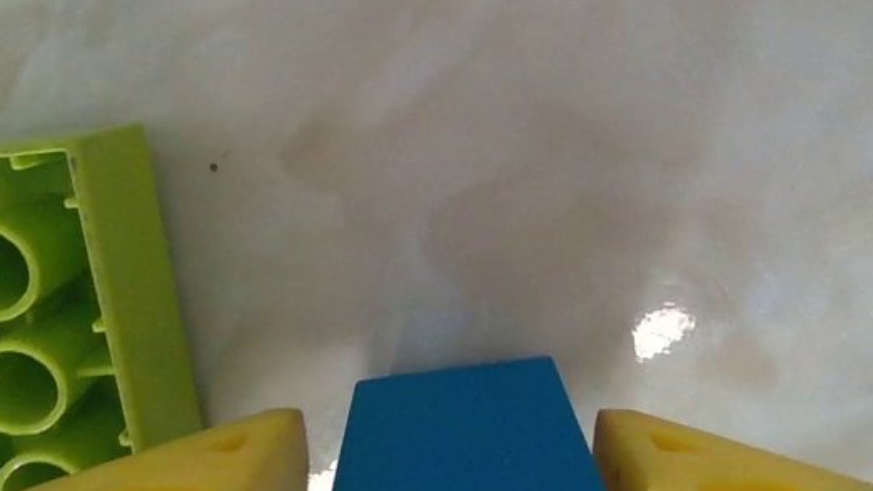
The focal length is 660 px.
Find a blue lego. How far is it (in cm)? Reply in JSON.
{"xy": [468, 486], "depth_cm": 7.5}
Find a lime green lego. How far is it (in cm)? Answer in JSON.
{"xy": [52, 366], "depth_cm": 8.4}
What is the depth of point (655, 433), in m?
0.08
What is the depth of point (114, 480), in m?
0.07
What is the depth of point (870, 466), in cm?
11.7
